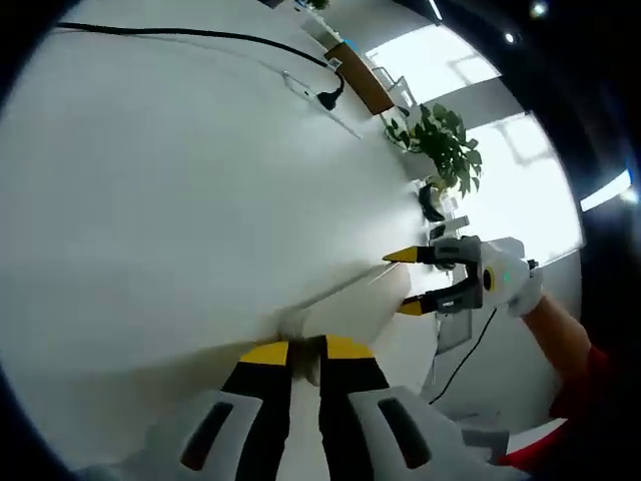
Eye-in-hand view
Tell me how far into the scene the surface at (258, 155) sits, measured from the camera.
Approx. 16.6 cm.
In three-dimensional space, how far apart are the surface at (293, 312) and the surface at (454, 297)?
Approx. 20.1 cm.
From the camera's point of view, which is nearer: the surface at (339, 342) or the surface at (293, 312)?
The surface at (339, 342).
Answer this for the image: the surface at (373, 165) closer to the camera than the surface at (232, 203)? Yes or no?
No.
Camera distance of the surface at (166, 366)?
Approx. 7.5 cm.
Where along the depth axis is the surface at (454, 297), counting from the camera?
Approx. 21.6 cm.
What's the straight distance from the surface at (232, 203) over to the surface at (258, 155)?
Approx. 5.7 cm.
In the actual world, the surface at (166, 366) is how far from the surface at (339, 342)?
Approx. 9.2 cm.
